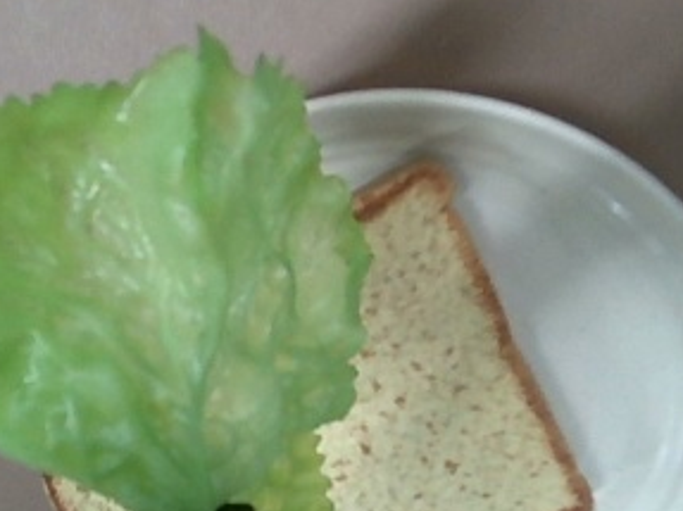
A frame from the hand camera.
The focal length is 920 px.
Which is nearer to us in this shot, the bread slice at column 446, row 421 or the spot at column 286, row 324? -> The spot at column 286, row 324.
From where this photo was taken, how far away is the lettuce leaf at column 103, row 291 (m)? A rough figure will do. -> About 0.14 meters.
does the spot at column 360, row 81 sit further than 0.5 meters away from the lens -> No.
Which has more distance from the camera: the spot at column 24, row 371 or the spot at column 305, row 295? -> The spot at column 305, row 295.
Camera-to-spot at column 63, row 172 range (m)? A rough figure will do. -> About 0.15 meters.
